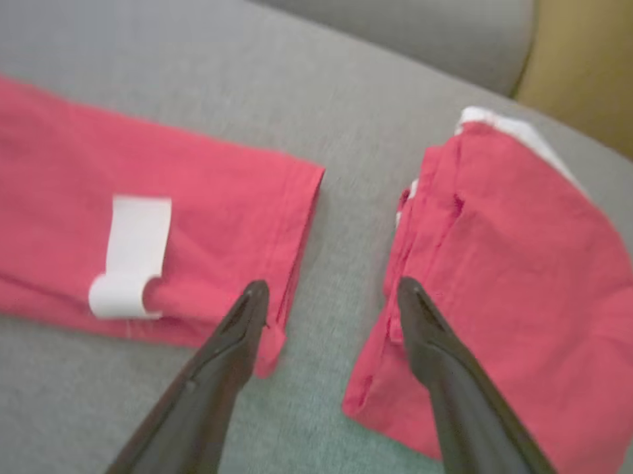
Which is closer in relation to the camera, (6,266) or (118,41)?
(6,266)

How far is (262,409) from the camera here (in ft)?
0.481

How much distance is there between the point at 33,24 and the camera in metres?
0.237

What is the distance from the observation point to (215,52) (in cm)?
24.9

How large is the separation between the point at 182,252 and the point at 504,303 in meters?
0.153

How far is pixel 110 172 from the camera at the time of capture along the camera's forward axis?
0.536 feet

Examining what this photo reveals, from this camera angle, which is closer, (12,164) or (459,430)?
(459,430)

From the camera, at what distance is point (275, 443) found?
14.2 centimetres

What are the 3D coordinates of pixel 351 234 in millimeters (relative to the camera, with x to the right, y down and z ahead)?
(21, -2, 192)

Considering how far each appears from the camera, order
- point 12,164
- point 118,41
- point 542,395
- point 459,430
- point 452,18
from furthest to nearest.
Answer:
point 452,18 → point 118,41 → point 12,164 → point 542,395 → point 459,430

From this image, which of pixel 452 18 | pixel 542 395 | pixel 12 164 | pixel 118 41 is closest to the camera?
pixel 542 395

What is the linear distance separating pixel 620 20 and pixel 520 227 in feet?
1.115

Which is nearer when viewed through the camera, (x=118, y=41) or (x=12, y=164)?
(x=12, y=164)

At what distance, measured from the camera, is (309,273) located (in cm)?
17.7

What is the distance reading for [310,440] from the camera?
0.472 ft

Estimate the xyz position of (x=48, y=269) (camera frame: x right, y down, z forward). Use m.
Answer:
(-0.121, 0.015, 0.147)

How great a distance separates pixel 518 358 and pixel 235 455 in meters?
0.137

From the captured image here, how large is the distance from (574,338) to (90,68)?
1.087 ft

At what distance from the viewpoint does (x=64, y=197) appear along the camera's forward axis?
15.6cm

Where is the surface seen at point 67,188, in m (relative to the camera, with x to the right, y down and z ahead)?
(-0.117, -0.023, 0.157)

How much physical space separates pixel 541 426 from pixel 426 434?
0.165 ft

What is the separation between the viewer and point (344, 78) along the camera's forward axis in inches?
10.27

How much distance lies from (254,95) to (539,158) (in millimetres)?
183
